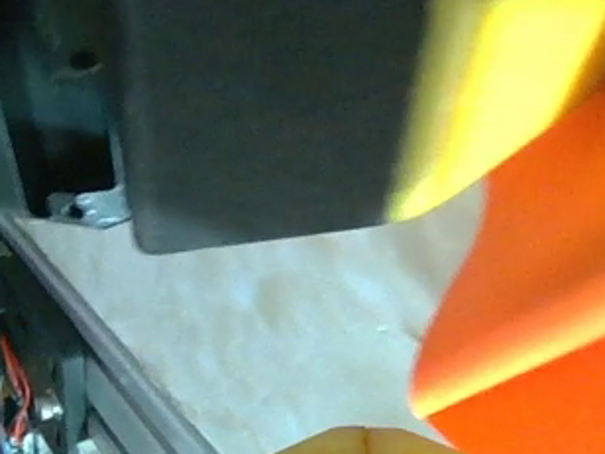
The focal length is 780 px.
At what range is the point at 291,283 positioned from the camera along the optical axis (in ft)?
0.609

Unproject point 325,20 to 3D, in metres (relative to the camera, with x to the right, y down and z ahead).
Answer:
(0.002, -0.021, 0.077)

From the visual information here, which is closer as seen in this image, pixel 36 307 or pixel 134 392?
pixel 134 392

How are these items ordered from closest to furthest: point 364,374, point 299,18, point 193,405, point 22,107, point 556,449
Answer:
point 299,18 < point 22,107 < point 556,449 < point 364,374 < point 193,405

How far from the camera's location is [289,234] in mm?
101

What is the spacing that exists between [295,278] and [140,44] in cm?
10.9

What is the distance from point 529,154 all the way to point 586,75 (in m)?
0.022

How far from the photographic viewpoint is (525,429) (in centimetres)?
13.4

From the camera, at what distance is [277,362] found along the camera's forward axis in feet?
0.656

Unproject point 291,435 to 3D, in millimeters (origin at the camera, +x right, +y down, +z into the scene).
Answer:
(-2, 53, 202)

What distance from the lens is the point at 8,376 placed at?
379mm

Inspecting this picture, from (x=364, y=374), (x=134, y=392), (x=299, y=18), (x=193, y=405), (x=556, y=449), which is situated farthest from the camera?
(x=134, y=392)

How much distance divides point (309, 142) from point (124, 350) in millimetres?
214

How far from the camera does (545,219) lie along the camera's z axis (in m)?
0.115

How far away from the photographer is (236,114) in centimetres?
8.6

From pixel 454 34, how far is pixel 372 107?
1.3 cm

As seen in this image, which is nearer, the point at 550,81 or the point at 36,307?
the point at 550,81

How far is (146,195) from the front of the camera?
0.097 metres

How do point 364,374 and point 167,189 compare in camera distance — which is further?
point 364,374

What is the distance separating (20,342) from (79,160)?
282 millimetres

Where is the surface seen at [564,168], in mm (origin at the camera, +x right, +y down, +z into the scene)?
(39, -9, 113)

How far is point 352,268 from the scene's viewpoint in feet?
0.543
